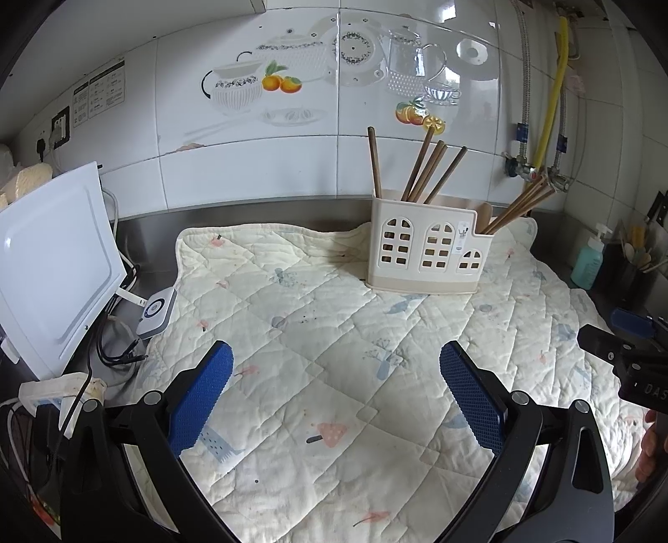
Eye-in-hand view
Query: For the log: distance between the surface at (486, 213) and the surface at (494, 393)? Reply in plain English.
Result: The estimated distance from the surface at (494, 393) to the surface at (486, 213) is 14.7 inches.
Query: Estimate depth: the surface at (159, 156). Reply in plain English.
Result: The surface at (159, 156) is at a depth of 14.0 inches.
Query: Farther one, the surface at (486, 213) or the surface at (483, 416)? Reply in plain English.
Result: Between the surface at (486, 213) and the surface at (483, 416), the more distant from the lens is the surface at (486, 213).
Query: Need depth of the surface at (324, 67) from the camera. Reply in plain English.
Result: From the lens, the surface at (324, 67) is about 12.7 inches away.
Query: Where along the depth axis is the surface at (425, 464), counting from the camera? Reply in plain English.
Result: The depth at the surface at (425, 464) is 6.7 inches.
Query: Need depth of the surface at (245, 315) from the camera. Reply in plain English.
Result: Looking through the camera, the surface at (245, 315) is about 13.3 inches away.
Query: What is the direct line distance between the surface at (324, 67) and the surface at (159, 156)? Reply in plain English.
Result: A straight line from the surface at (324, 67) to the surface at (159, 156) would be 13.0 inches long.
